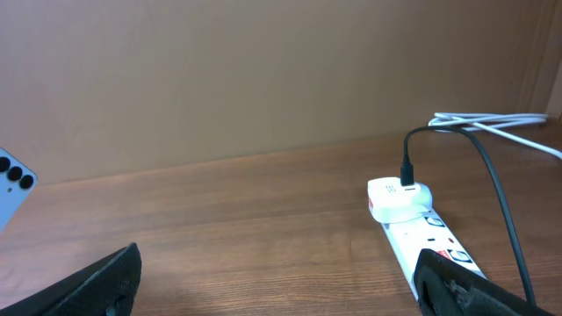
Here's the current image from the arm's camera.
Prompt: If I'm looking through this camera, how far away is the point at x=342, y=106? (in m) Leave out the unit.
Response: 0.593

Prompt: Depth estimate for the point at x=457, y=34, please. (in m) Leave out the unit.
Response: 0.532

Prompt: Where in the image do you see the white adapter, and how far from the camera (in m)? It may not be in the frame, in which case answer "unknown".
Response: x=397, y=197, 0.323 m

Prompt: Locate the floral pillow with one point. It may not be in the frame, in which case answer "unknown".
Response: unknown

